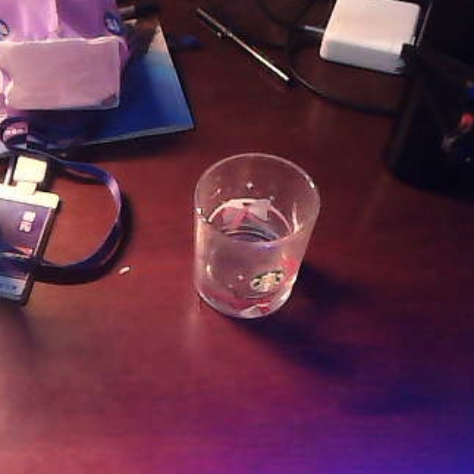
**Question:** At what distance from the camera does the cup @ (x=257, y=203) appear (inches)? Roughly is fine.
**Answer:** From the lens, the cup @ (x=257, y=203) is about 18 inches away.

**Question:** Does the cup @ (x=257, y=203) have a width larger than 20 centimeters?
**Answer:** no

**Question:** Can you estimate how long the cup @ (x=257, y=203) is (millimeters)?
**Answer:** The estimated length of the cup @ (x=257, y=203) is 113 millimeters.

